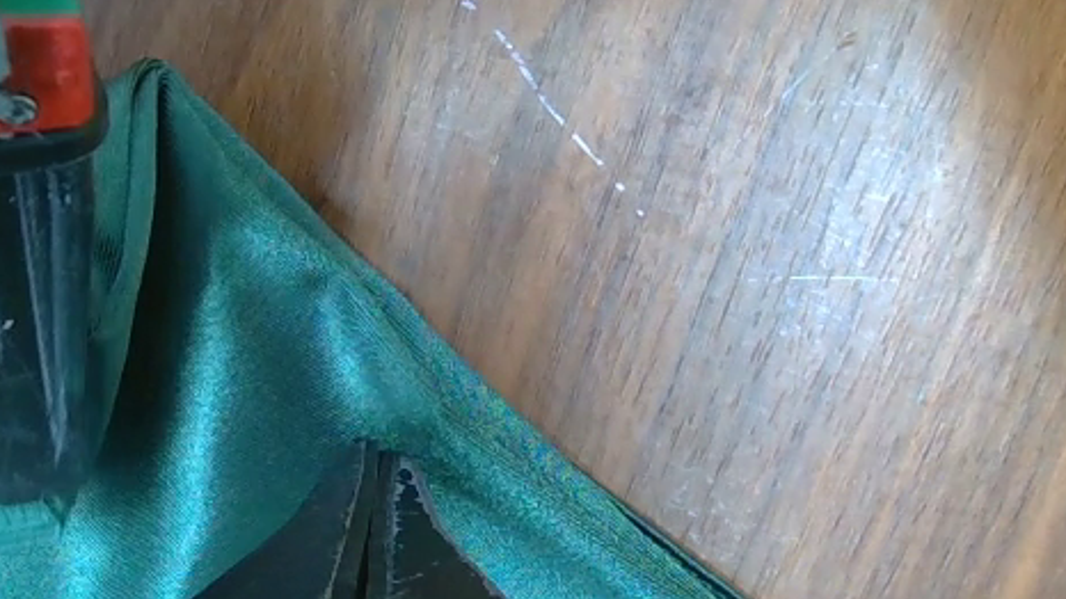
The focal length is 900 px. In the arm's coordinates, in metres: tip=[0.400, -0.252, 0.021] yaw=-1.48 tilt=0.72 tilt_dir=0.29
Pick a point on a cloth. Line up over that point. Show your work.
Cloth: at (264, 348)
Spot straight below the gripper: (387, 459)
Error right in the picture: about -0.018 m
Error up in the picture: about 0.020 m
Picture right, in the arm's axes = (cos(yaw), sin(yaw)) = (cos(-1.48), sin(-1.48)) = (0.091, -0.996)
Picture up, in the arm's axes = (-sin(yaw), cos(yaw)) = (0.996, 0.091)
Move = error right * picture right + error up * picture up = -0.018 * (0.091, -0.996) + 0.020 * (0.996, 0.091) = (0.018, 0.020) m
Goal = tip + move = (0.400, -0.252) + (0.018, 0.020) = (0.418, -0.232) m
Length of the move = sqrt(0.018^2 + 0.020^2) = 0.027 m
Lined up before moving (within 0.02 m)? 0.027 >= 0.02, so no
